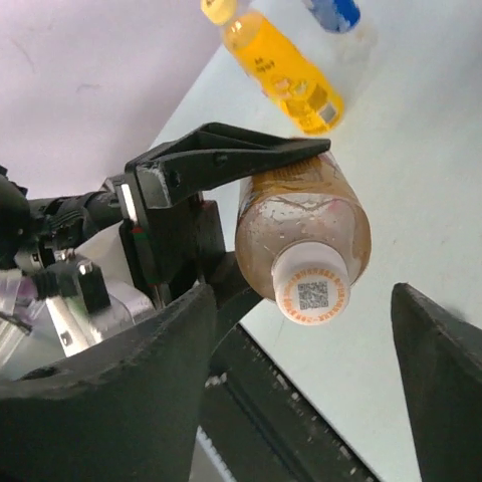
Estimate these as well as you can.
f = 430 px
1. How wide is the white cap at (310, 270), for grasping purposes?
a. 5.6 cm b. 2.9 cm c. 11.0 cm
b
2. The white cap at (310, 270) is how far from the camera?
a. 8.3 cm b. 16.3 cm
b
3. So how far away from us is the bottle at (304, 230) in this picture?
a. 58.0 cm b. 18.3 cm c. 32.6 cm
b
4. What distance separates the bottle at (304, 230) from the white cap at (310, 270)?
2.6 cm
